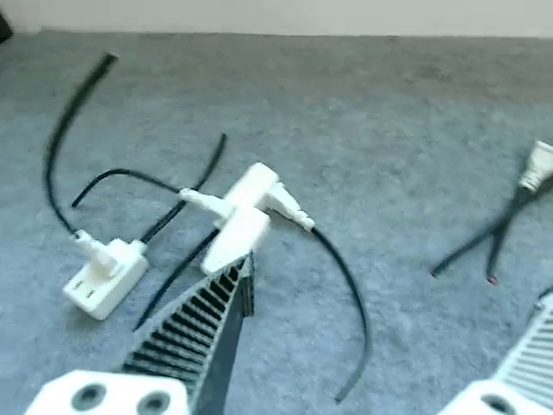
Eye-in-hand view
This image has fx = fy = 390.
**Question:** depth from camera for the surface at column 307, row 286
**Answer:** Somewhere near 25.3 cm.

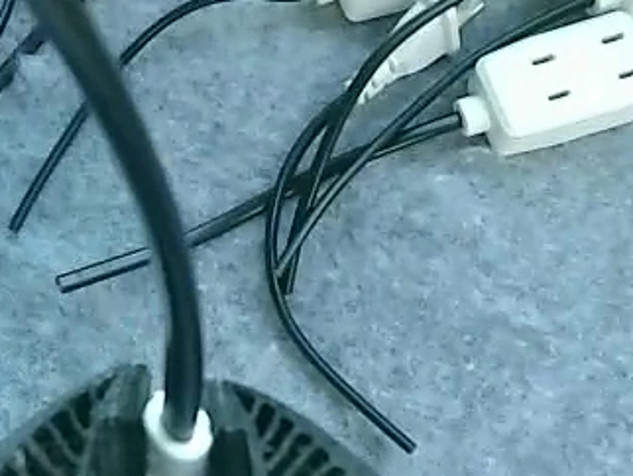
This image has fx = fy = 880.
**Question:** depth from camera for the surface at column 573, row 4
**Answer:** Somewhere near 27.6 cm.

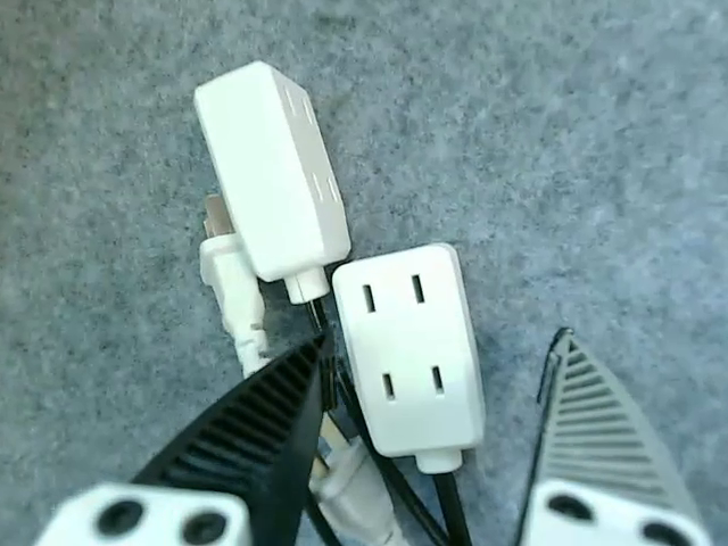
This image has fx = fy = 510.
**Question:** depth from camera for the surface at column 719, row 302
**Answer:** Somewhere near 12.1 cm.

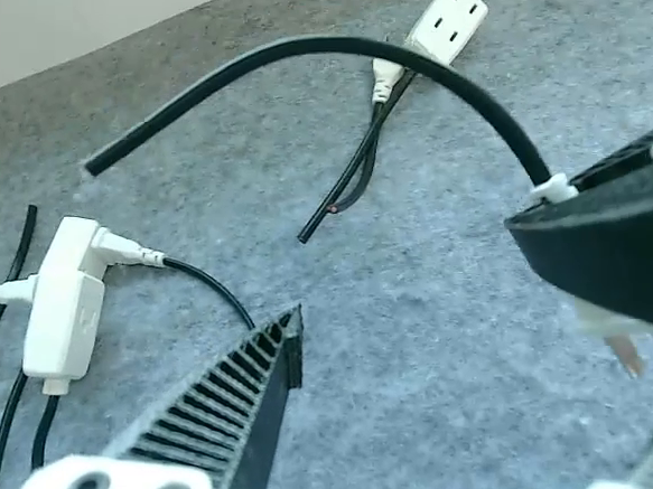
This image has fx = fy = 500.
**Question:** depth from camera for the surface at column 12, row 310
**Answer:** Somewhere near 28.9 cm.

